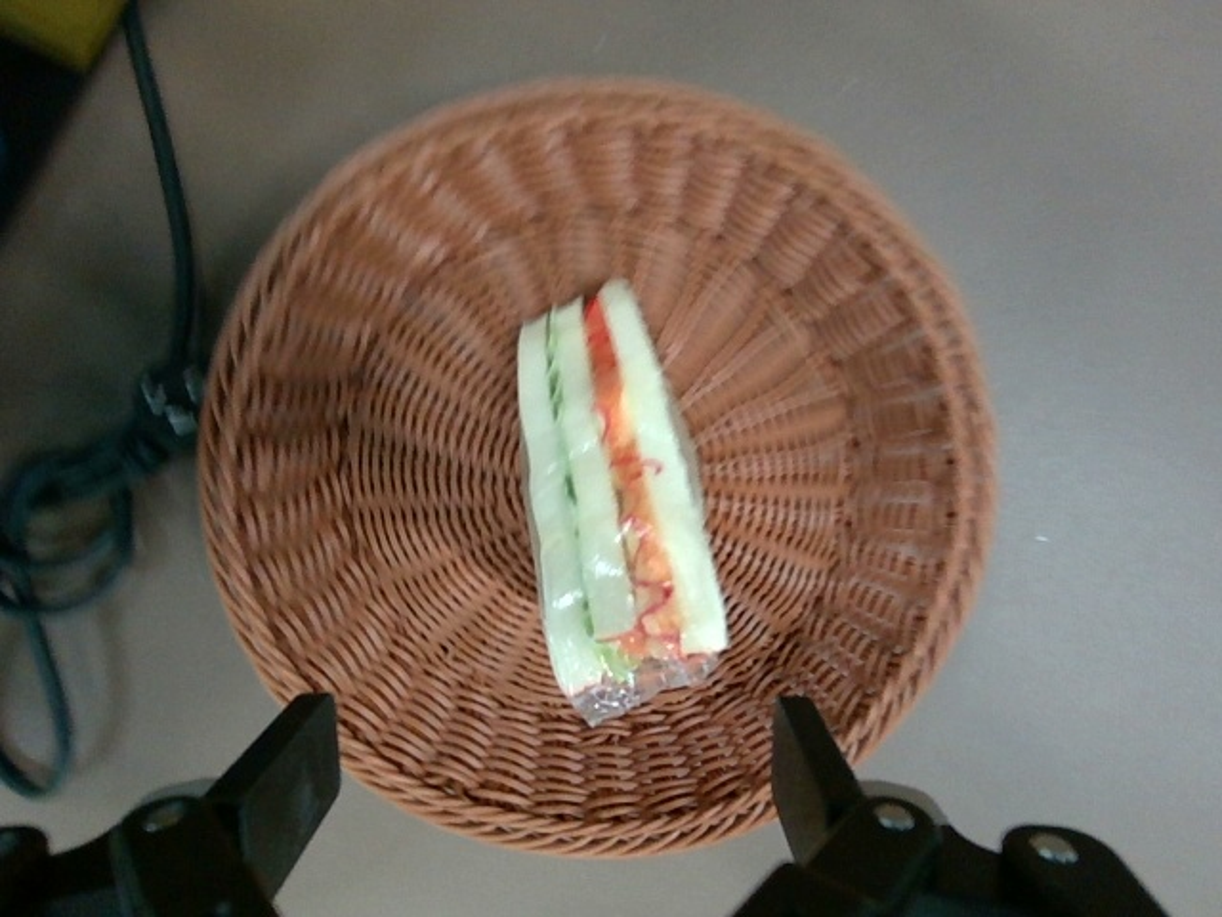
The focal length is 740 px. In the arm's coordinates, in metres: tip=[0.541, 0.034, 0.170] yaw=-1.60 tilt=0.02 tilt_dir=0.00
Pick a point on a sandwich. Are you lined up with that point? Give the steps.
Sandwich: at (615, 501)
Where the gripper would land: (572, 631)
Gap right in the image ≈ 0.012 m
Gap up in the image ≈ 0.032 m
Image right, in the arm's axes = (cos(yaw), sin(yaw)) = (cos(-1.60), sin(-1.60)) = (-0.029, -1.000)
Image up, in the arm's axes = (-sin(yaw), cos(yaw)) = (1.000, -0.029)
Move = gap right * image right + gap up * image up = 0.012 * (-0.029, -1.000) + 0.032 * (1.000, -0.029) = (0.032, -0.013) m
Goal = tip + move = (0.541, 0.034) + (0.032, -0.013) = (0.573, 0.021) m
Distance to move = sqrt(0.032^2 + (-0.013)^2) = 0.035 m
Lined up (within 0.02 m)? 0.035 >= 0.02, so no
